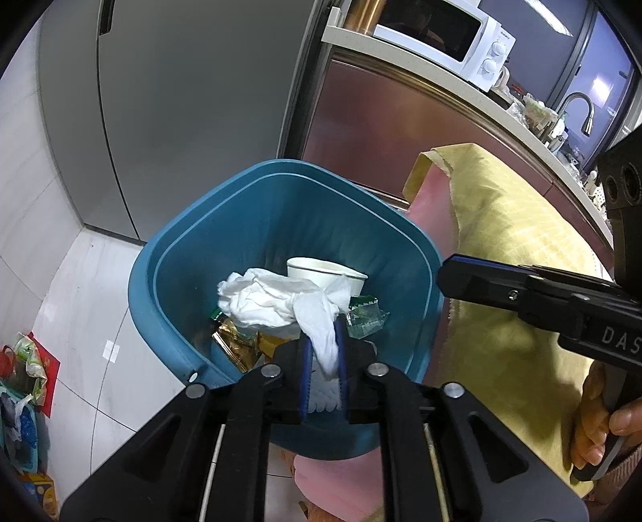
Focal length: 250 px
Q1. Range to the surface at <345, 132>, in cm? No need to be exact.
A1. Estimated at 51 cm.

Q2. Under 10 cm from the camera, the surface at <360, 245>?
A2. No.

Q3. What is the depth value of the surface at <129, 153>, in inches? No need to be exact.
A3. The depth is 18 in.

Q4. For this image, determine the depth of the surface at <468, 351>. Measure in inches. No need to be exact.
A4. Looks like 5 in.

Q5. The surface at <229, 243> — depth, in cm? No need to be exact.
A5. Somewhere near 22 cm.

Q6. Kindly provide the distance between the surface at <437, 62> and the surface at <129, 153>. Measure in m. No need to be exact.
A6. Around 0.88 m.

